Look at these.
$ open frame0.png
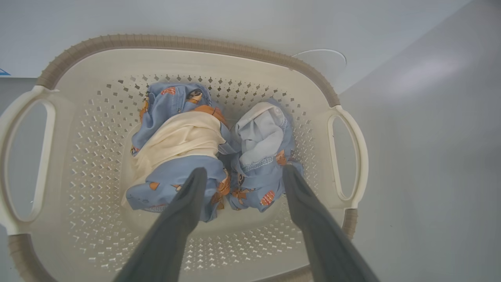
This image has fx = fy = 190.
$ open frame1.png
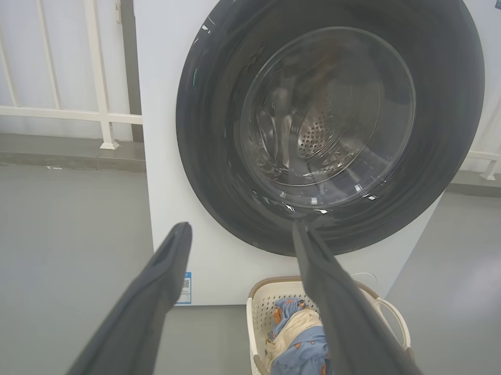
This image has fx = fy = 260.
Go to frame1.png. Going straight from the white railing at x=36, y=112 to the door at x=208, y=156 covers 1353 mm.
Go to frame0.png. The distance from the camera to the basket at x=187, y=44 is 197 mm.
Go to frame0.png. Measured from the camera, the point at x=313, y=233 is 69 mm away.
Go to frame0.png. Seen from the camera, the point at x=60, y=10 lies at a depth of 157 mm.
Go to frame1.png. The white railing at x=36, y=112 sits 1260 mm from the camera.
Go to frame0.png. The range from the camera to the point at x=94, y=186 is 203 mm.
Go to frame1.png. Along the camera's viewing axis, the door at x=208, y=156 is 417 mm out.
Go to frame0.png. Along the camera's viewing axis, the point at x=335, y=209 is 211 mm out.
